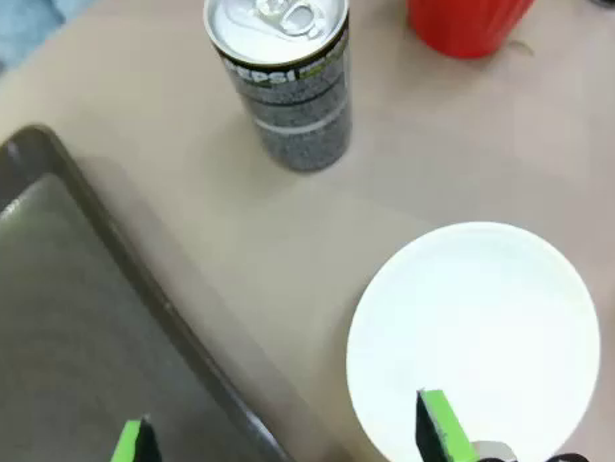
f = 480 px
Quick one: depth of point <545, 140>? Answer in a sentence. The depth of point <545, 140> is 263 millimeters.
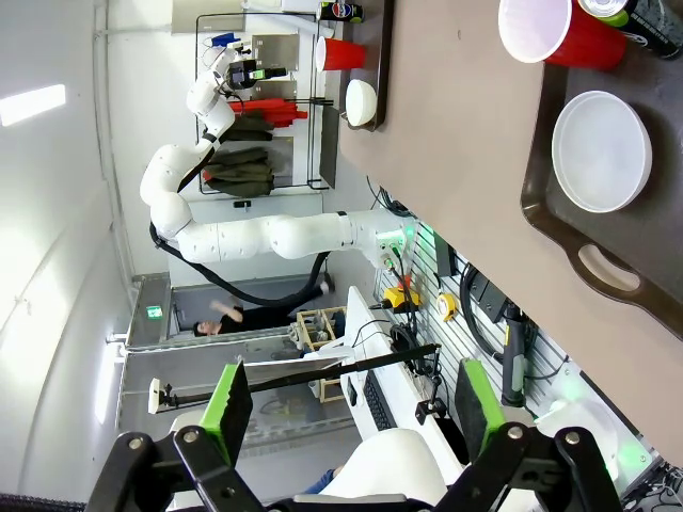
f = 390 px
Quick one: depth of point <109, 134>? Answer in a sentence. The depth of point <109, 134> is 3392 millimeters.
